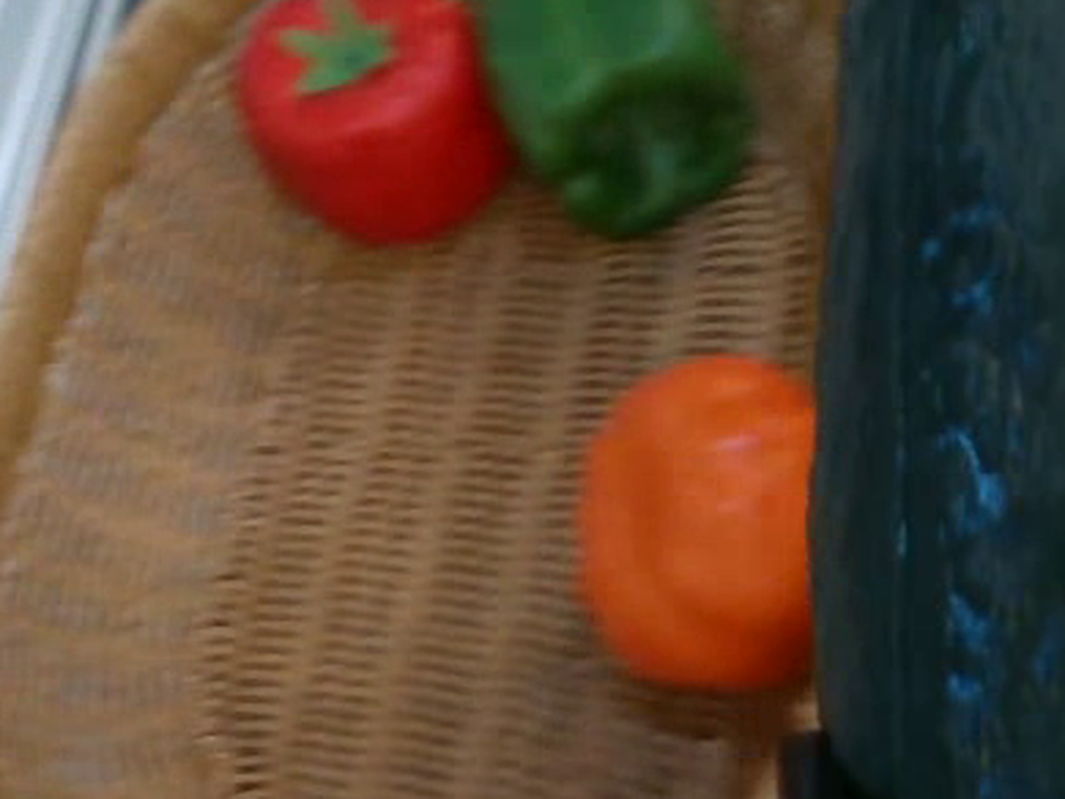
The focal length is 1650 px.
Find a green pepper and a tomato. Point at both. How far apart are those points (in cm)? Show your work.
Green pepper: at (614, 72), depth: about 45.0 cm
Tomato: at (360, 75), depth: about 47.3 cm
Difference in the image plane: about 7.3 cm
Depth difference = 47.3 - 45.0 = 2.3 cm
Straight-line distance = sqrt(difference in the image plane^2 + depth difference^2) = sqrt(7.3^2 + 2.3^2) = 7.7 cm
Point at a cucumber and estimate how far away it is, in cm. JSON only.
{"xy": [976, 674], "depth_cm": 15.4}
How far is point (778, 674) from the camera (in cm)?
39.7
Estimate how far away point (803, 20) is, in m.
0.49
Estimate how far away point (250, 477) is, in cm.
50.5
